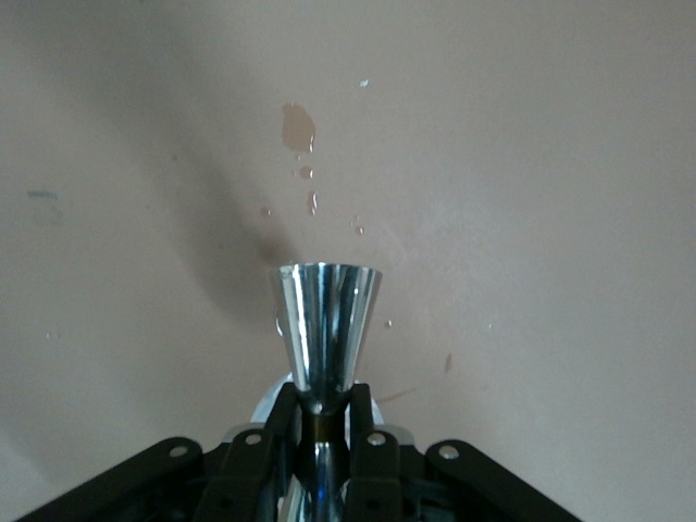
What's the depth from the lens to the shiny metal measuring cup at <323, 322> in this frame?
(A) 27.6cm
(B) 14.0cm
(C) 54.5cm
B

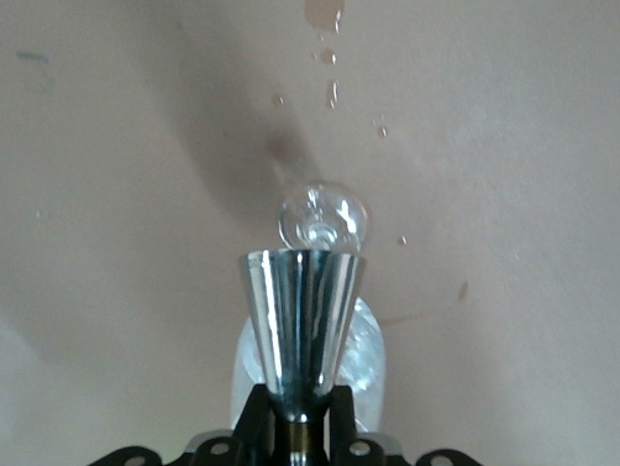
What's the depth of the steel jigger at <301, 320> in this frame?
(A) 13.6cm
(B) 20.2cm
A

